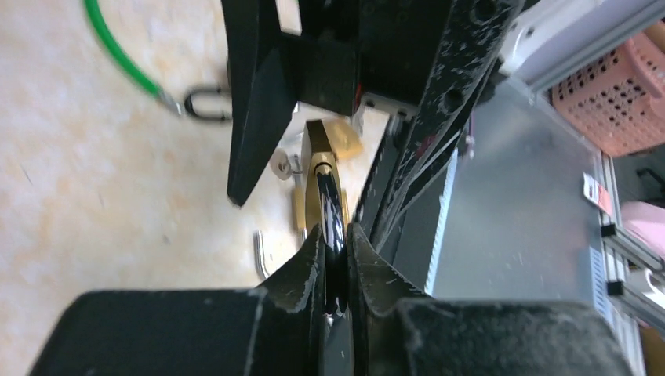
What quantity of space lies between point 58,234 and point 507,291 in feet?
1.76

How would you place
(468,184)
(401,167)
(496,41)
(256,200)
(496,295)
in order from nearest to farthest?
(496,41) → (401,167) → (256,200) → (496,295) → (468,184)

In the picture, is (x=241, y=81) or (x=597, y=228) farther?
(x=597, y=228)

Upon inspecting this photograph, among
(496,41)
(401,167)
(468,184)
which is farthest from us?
(468,184)

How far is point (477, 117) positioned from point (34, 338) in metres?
0.66

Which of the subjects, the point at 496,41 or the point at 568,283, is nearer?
the point at 496,41

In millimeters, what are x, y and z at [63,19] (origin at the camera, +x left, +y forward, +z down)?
(278, 339, -171)

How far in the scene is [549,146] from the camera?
71.3cm

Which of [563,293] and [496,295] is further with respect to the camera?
[563,293]

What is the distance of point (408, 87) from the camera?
0.18m

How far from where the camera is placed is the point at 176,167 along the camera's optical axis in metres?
0.34

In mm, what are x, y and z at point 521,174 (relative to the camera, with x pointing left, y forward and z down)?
(-339, 624, -26)

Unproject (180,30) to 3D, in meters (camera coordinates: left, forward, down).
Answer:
(0.186, 0.398, -0.186)

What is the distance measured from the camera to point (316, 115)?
0.45 m

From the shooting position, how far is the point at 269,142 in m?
0.19

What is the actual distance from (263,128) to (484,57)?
0.11 m

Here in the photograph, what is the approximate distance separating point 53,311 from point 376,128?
0.41 meters

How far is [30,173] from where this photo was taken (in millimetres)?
280

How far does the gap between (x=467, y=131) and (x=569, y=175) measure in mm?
298

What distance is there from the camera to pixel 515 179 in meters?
0.61

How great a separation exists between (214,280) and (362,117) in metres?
0.29

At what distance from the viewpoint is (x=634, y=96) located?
688 mm

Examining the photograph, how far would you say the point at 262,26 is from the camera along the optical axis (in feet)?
0.48
